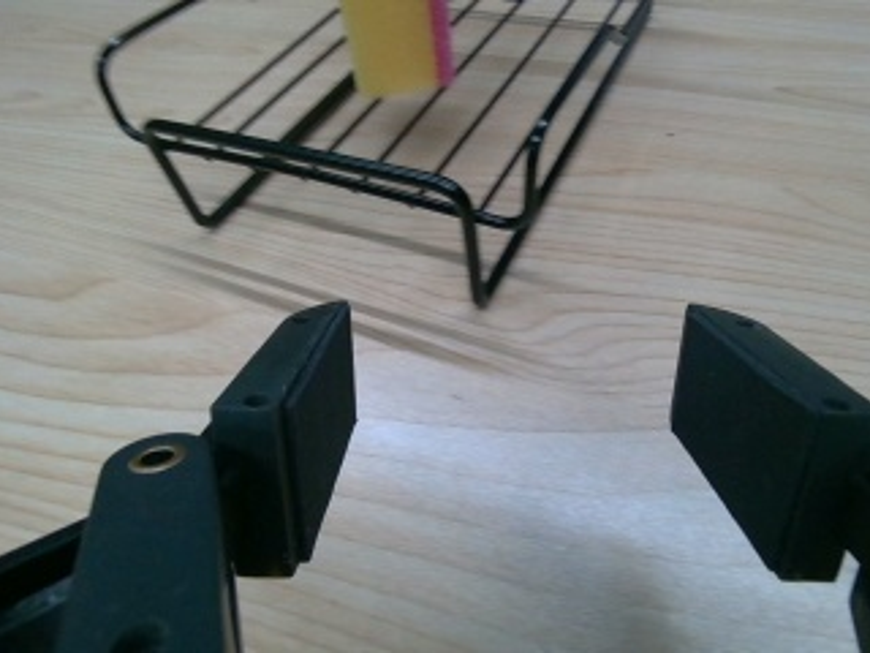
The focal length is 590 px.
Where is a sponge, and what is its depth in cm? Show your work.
Position in the image: (390, 47)
Edge pixels: (352, 49), (450, 42)
Span in pixels = √((450 - 352)² + (49 - 42)²) = 98 px
True span ≈ 2.9 cm
Depth = focal length · true span / span in pixels = 590 · 2.9 / 98 = 17.5 cm
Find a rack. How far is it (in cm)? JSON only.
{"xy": [512, 34], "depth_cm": 28.0}
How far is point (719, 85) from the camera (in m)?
0.235
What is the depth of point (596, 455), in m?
0.143
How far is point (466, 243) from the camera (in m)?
0.151
